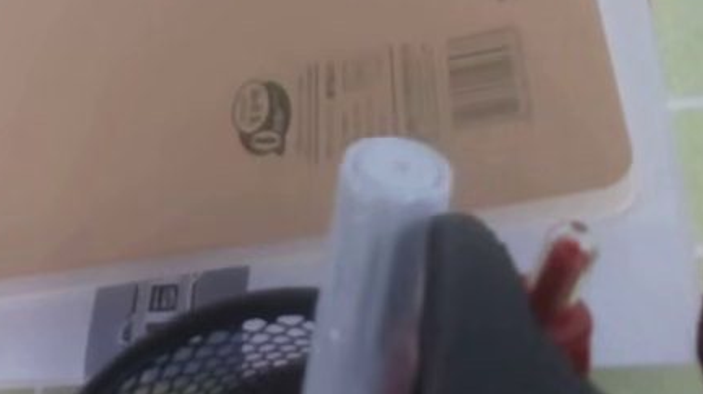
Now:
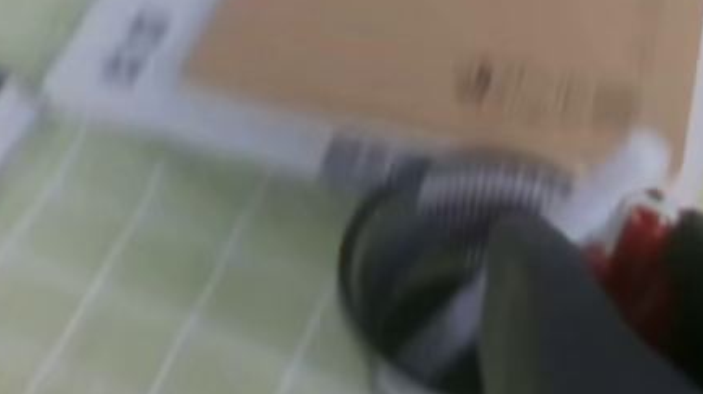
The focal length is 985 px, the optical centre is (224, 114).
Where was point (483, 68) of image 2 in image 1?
[273, 87]
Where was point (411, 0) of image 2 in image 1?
[148, 26]
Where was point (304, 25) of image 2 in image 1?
[9, 123]
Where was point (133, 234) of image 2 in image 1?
out of view
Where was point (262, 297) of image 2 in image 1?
out of view
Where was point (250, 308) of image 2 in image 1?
out of view
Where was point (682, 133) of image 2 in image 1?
[606, 72]
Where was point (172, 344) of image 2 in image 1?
out of view
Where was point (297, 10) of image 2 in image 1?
out of view
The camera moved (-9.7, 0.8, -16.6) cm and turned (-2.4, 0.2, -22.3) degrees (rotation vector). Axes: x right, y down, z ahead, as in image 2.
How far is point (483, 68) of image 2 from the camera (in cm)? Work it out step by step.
Same point in image 1: (273, 87)
Lens distortion: small
With the camera's turn undone = (273, 87) rotated by (2.4, -0.2, 22.3) degrees = (284, 67)
Shift in x = 284 - 483 = -199 px
Pixels from centre = 284 - 224 = 60 px
Depth = (focal length * move right - pixels from centre * move ahead) / shift = (985 * (-9.7) - 60 * (-16.6)) / (-199) = (-9554.5 - (-996)) / (-199) = -8558.5 / (-199) = 43.0 cm
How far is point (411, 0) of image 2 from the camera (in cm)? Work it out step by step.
Same point in image 1: (148, 26)
Lens distortion: small
With the camera's turn undone = (148, 26) rotated by (2.4, -0.2, 22.3) degrees = (191, -38)
Shift in x = 191 - 411 = -220 px
Pixels from centre = 191 - 224 = -33 px
Depth = (focal length * move right - pixels from centre * move ahead) / shift = (985 * (-9.7) - (-33) * (-16.6)) / (-220) = (-9554.5 - 547.8) / (-220) = -10102.3 / (-220) = 45.9 cm
